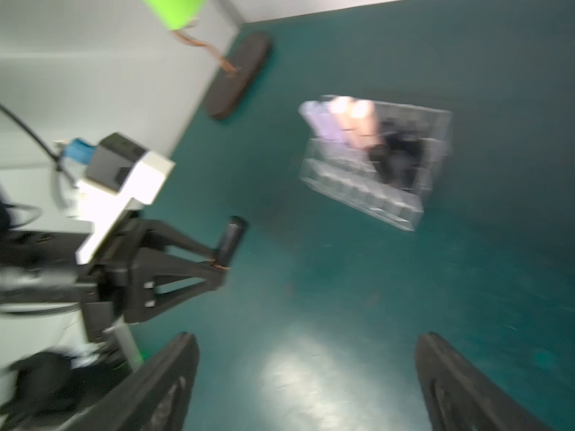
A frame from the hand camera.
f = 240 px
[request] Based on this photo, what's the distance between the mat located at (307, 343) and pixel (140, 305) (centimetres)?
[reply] Pixel (140, 305) lies at a distance from the mat located at (307, 343) of about 18.7 centimeters.
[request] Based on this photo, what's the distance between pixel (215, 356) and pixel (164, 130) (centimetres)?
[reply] Pixel (164, 130) lies at a distance from pixel (215, 356) of about 52.1 centimeters.
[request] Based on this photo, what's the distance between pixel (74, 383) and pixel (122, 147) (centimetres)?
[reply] Pixel (122, 147) lies at a distance from pixel (74, 383) of about 39.5 centimeters.
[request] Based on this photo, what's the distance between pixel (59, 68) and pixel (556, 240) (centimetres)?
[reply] Pixel (556, 240) lies at a distance from pixel (59, 68) of about 78.1 centimeters.
